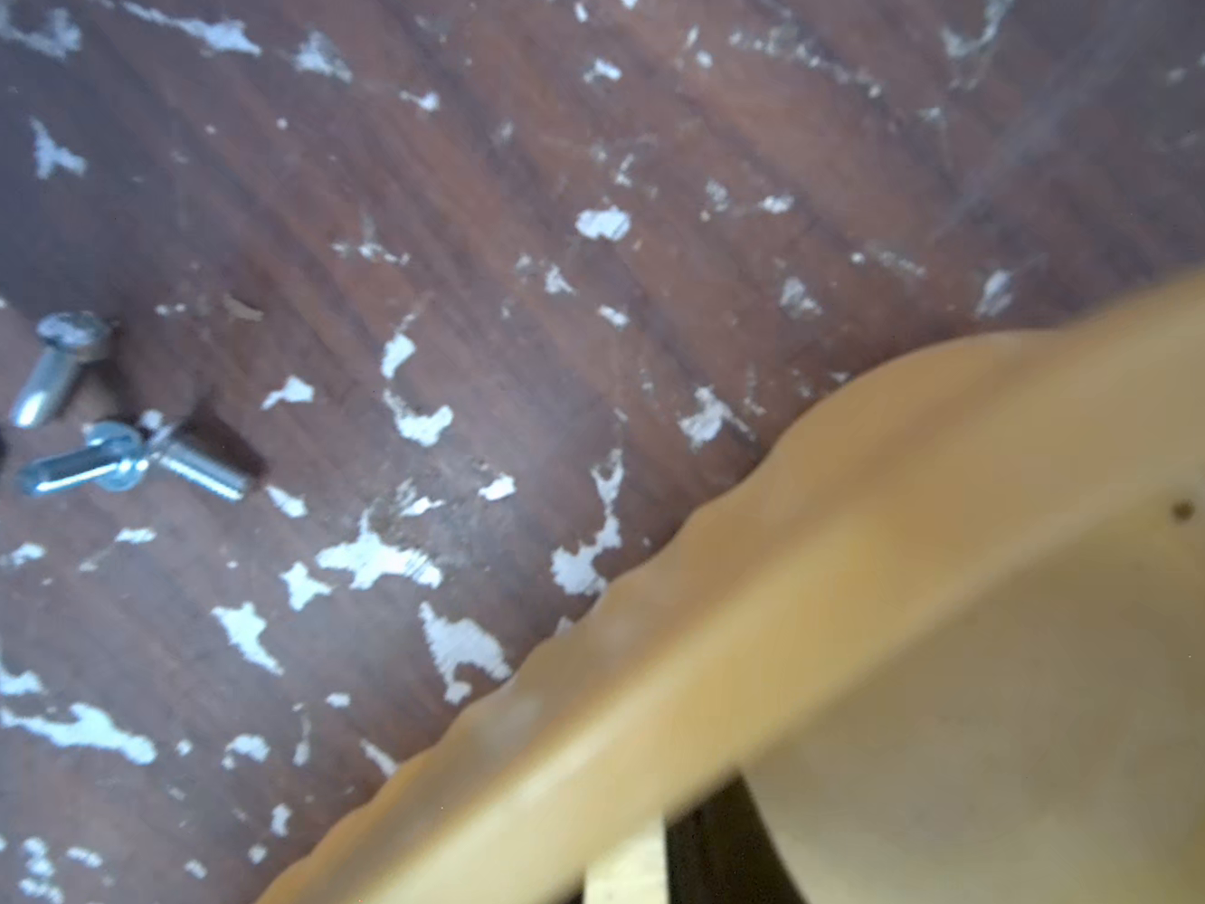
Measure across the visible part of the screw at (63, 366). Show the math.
True size: about 2.0 cm
Edges: (48, 420), (80, 312)
Apparent size = sqrt((80 - 48)^2 + (420 - 312)^2) = 113 px
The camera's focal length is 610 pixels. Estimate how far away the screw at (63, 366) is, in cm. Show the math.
Depth = focal length * true size / apparent size = 610 * 2.0 / 113 = 10.8 cm
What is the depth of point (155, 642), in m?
0.113
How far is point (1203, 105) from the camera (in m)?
0.078
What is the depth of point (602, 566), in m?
0.098
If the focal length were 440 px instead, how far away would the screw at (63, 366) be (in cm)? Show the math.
Depth = focal length * true size / apparent size = 440 * 2.0 / 113 = 7.8 cm
